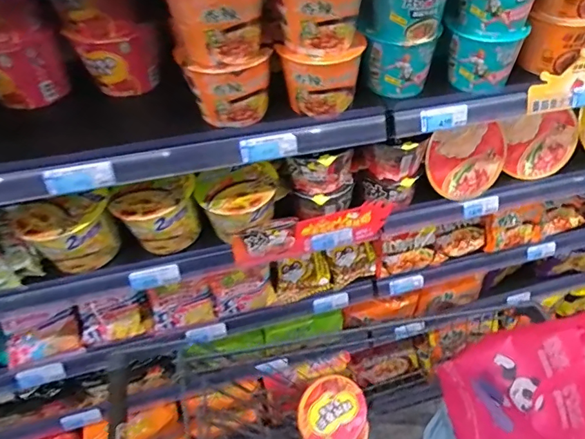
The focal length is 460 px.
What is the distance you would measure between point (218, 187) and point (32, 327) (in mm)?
464

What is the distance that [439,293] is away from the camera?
3.808ft

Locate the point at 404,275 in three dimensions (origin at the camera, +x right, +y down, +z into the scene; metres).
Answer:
(0.266, 0.124, 1.063)

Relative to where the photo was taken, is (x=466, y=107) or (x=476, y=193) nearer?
(x=466, y=107)

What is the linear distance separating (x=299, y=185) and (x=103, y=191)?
0.323m

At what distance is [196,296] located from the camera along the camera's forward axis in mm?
992

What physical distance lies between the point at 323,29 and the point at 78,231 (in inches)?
19.26

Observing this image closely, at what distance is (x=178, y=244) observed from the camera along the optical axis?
2.828ft

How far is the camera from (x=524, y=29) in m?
0.643

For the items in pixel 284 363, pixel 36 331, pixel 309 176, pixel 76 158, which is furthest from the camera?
pixel 284 363

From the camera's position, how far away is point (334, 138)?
0.715 meters

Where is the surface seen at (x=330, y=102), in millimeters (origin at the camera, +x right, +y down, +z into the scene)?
(60, -178, 682)

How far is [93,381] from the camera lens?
109.0 centimetres

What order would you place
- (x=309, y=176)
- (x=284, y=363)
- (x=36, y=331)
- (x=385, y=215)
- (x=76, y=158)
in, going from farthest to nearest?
(x=284, y=363) > (x=36, y=331) > (x=385, y=215) > (x=309, y=176) > (x=76, y=158)

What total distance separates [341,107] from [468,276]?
0.669 meters

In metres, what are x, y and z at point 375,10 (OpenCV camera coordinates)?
(0.128, -0.320, 0.664)

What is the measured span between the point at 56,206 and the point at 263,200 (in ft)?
1.048

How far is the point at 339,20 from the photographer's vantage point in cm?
58.0

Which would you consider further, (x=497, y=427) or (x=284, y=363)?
(x=284, y=363)

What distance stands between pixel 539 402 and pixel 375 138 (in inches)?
22.48

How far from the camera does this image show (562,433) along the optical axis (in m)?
0.787

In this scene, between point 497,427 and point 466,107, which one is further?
point 497,427

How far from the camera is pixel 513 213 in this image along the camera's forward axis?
102.2 centimetres
